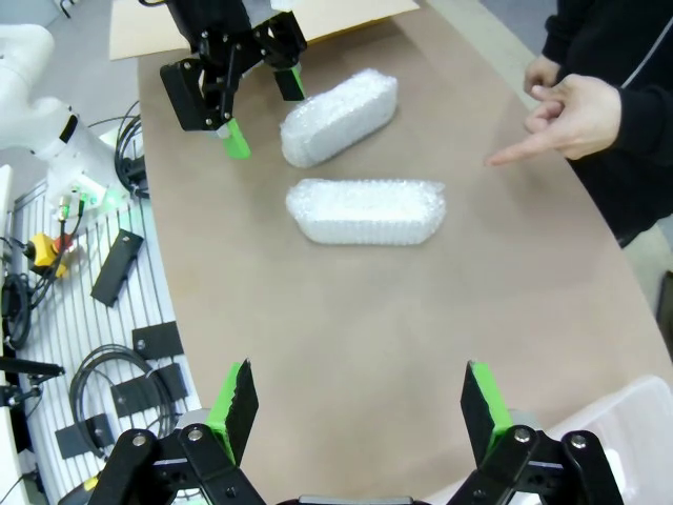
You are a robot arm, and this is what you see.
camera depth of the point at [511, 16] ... 169.4 centimeters.
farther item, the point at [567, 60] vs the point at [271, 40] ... The point at [567, 60].
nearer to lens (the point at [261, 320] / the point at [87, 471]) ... The point at [261, 320].
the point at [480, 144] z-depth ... 50.4 centimeters.
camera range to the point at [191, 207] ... 51.9 centimeters.
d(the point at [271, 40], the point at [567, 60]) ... 55.5 centimeters.
